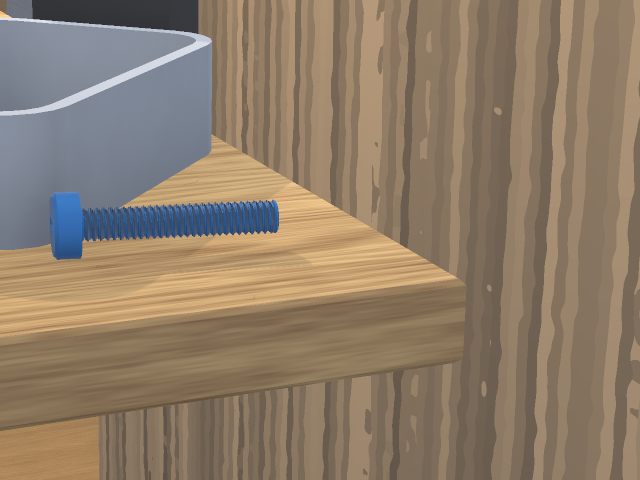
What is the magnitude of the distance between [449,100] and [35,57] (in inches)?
10.35

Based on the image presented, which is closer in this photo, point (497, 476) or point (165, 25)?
point (165, 25)

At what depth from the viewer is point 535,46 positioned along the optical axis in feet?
2.781

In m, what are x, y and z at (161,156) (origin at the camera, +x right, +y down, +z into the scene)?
(-0.063, -0.033, 0.676)

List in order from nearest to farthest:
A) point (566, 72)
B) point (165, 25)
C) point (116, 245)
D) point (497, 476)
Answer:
point (116, 245), point (165, 25), point (566, 72), point (497, 476)

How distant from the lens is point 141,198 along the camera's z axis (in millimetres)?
656

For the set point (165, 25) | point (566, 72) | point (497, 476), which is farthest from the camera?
point (497, 476)

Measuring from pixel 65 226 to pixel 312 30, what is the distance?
54.0 cm

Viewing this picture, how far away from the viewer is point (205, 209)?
1.921 feet

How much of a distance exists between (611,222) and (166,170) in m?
0.233

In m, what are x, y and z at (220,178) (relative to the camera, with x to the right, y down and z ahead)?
(-0.040, -0.025, 0.688)

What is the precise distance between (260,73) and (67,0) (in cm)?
41.5

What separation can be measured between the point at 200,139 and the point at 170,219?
0.138 m

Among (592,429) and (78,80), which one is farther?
(592,429)

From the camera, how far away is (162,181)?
680 millimetres

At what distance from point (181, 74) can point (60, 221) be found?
13.9cm

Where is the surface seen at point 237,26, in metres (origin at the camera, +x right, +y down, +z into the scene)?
(-0.058, -0.150, 1.197)

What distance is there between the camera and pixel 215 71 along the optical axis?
48.97 inches

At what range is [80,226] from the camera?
0.567m

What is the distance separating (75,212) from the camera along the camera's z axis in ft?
1.862

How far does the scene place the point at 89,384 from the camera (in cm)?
51.9

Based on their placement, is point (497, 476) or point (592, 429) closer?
point (592, 429)

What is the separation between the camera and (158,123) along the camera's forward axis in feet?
2.197
